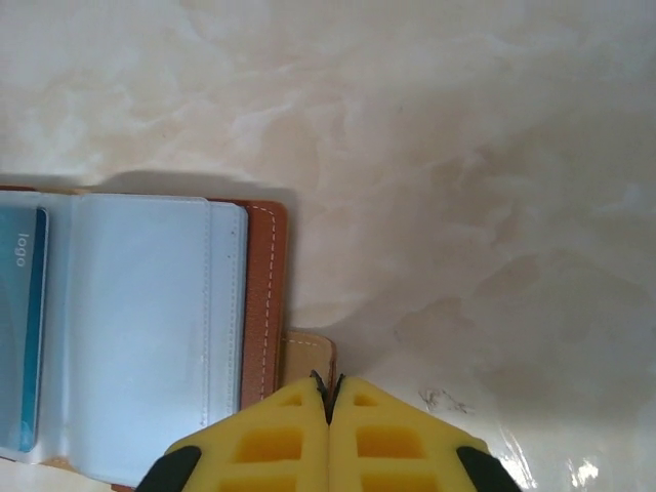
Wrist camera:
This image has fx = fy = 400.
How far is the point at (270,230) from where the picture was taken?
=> 123 millimetres
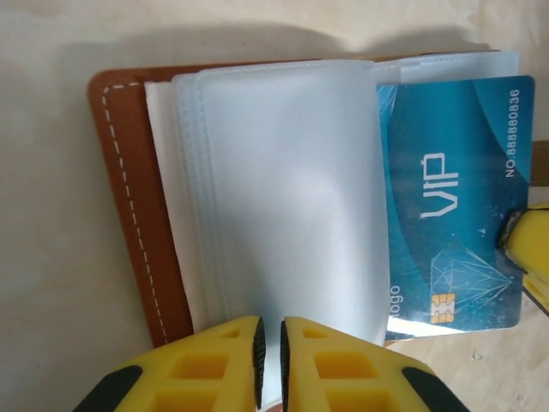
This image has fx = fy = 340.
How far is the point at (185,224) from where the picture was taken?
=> 80 millimetres
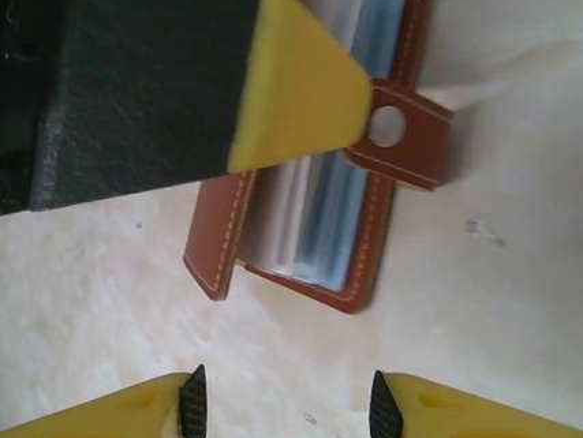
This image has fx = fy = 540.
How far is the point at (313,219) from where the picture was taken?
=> 166 millimetres
